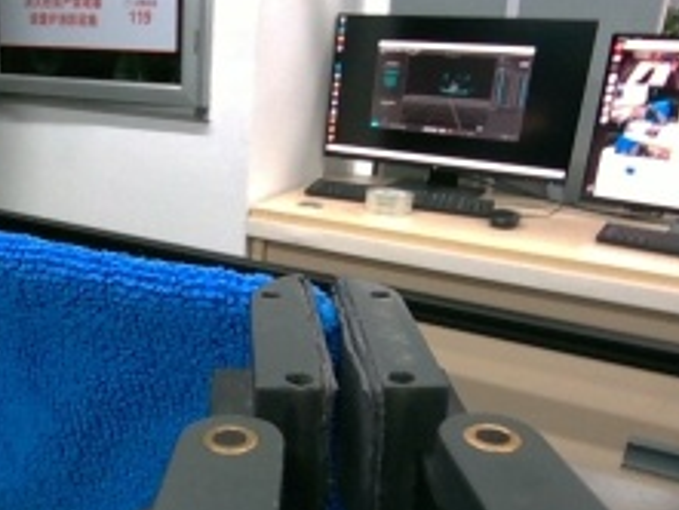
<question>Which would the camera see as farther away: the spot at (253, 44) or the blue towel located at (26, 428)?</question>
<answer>Comparing the blue towel located at (26, 428) and the spot at (253, 44), the more distant object is the spot at (253, 44).</answer>
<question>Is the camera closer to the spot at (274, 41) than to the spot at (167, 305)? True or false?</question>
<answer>false</answer>
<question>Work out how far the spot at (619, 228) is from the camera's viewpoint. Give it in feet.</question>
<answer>The camera sees the spot at (619, 228) at a depth of 4.8 feet.</answer>
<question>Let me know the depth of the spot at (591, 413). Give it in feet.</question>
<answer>In this image, the depth of the spot at (591, 413) is roughly 4.3 feet.</answer>
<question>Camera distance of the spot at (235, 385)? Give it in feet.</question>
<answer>The camera sees the spot at (235, 385) at a depth of 0.3 feet.</answer>
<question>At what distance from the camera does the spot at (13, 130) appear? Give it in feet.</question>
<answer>Along the camera's viewing axis, the spot at (13, 130) is 5.2 feet out.</answer>
